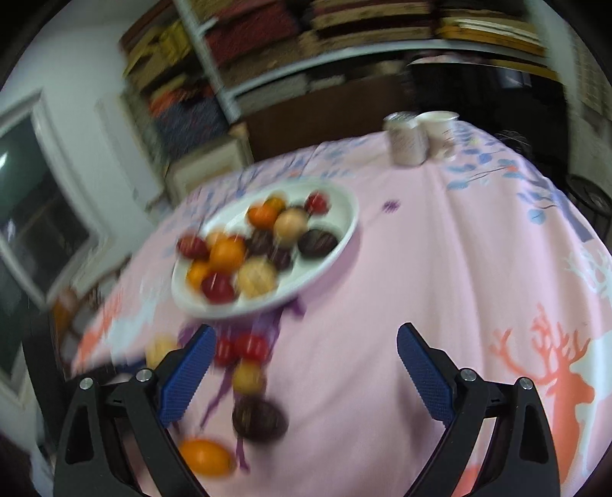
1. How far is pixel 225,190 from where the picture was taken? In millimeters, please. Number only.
553
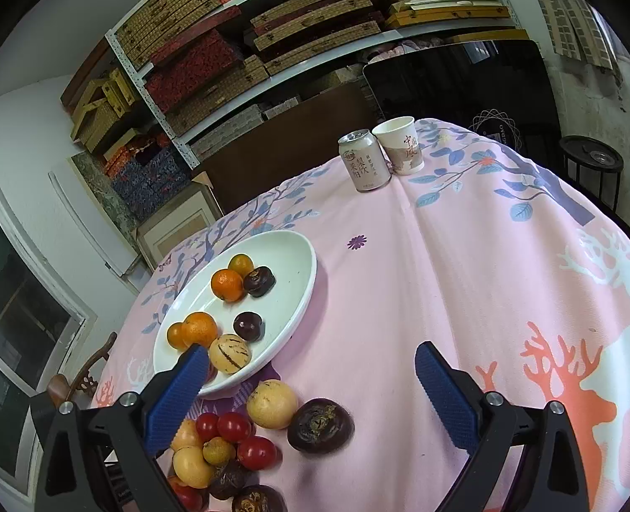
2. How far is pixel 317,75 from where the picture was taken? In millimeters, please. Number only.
1003
